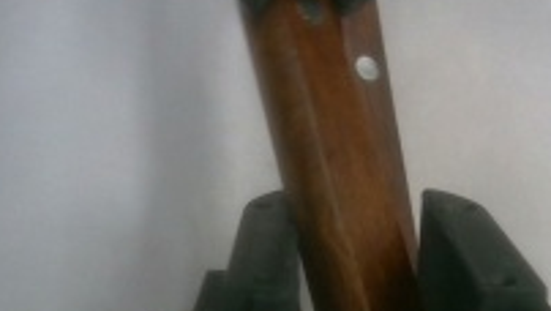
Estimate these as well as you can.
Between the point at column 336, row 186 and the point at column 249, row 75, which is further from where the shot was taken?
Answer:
point at column 249, row 75
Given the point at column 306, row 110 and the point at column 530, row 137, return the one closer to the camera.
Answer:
point at column 306, row 110
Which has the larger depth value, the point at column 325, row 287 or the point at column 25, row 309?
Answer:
point at column 25, row 309
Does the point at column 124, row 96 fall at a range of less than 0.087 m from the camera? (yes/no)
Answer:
No.
